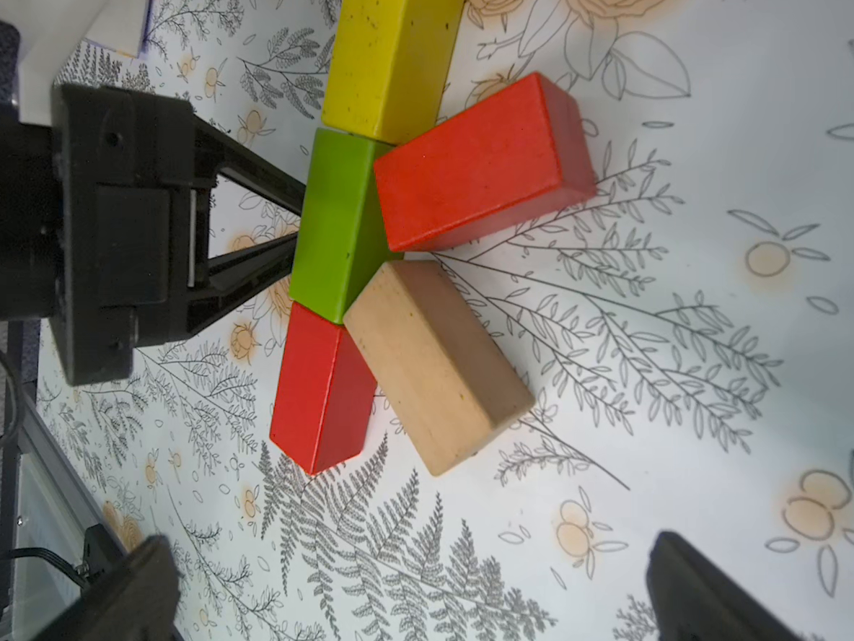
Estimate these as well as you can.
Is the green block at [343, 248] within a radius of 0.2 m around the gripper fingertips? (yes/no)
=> Yes.
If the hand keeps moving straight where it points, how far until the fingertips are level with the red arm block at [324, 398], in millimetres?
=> Close to 80 mm.
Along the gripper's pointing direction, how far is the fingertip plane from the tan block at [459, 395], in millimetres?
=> About 52 mm, forward only.
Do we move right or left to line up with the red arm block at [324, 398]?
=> I'm going with left.
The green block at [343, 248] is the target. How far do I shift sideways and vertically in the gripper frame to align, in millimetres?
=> Shift 23 mm left and 22 mm up.
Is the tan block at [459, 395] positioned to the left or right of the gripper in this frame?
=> I'm going with right.
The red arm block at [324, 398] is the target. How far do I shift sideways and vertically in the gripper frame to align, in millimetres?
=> Move 31 mm left and 28 mm down.
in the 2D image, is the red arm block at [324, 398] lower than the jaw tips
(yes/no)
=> No.
